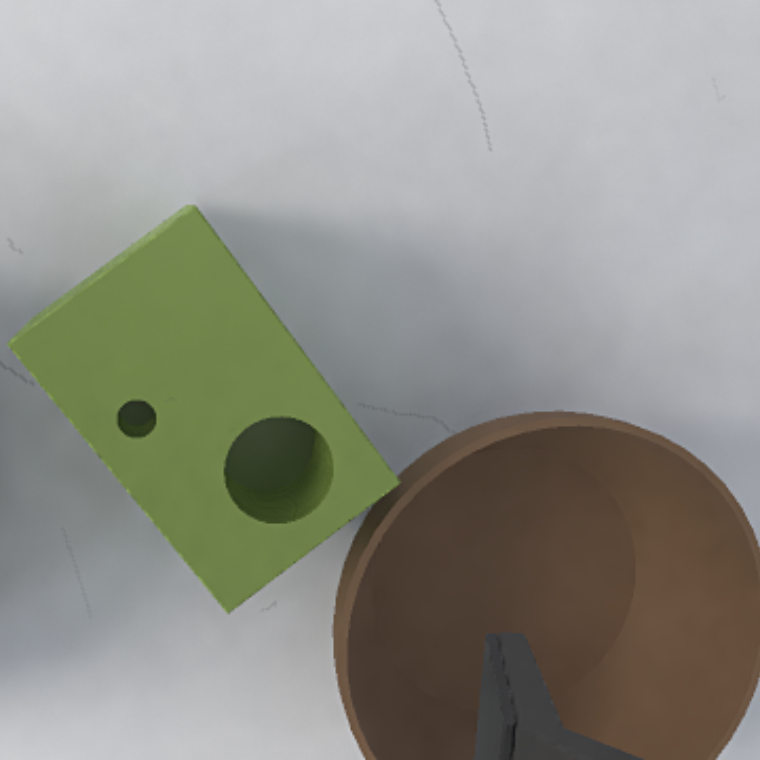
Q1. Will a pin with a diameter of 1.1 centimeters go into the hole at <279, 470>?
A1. yes

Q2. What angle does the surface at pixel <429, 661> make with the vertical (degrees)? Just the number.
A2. 90

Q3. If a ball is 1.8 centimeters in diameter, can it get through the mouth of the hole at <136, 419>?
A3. no

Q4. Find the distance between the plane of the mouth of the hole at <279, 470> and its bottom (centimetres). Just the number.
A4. 3.0

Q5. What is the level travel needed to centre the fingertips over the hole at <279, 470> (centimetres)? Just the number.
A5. 2.9

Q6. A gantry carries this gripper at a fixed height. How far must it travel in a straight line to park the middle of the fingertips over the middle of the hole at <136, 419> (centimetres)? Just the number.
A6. 2.8

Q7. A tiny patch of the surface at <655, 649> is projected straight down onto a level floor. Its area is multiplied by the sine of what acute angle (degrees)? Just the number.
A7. 30

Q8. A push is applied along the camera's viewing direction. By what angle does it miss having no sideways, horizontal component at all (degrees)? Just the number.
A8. 15

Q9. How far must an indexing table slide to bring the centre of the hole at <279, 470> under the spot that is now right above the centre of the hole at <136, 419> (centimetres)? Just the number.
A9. 3.3

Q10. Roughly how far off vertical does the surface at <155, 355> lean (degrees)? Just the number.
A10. 90

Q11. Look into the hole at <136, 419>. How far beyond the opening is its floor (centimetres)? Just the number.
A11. 1.5

